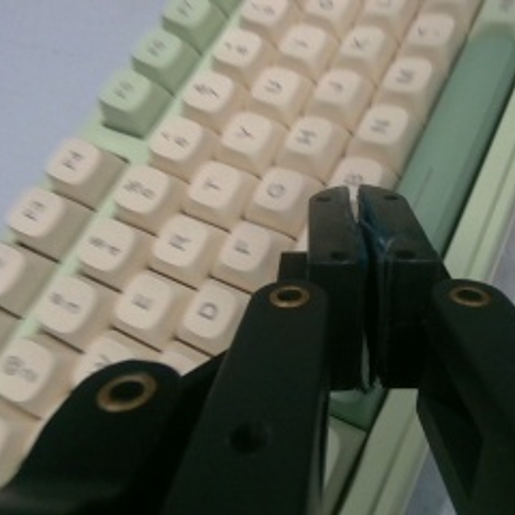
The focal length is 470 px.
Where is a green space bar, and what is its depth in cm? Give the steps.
Location: (440, 174)
Edges: (427, 122), (485, 147)
Size in the image = sqrt((485 - 427)^2 + (147 - 122)^2) = 63 px
Actual size ≈ 1.7 cm
Depth = focal length * actual size / size in the image = 470 * 1.7 / 63 = 12.7 cm
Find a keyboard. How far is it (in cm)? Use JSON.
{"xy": [275, 99], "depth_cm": 14.2}
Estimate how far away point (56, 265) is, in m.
0.14
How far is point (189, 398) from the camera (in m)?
0.07
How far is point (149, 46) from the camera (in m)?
0.15
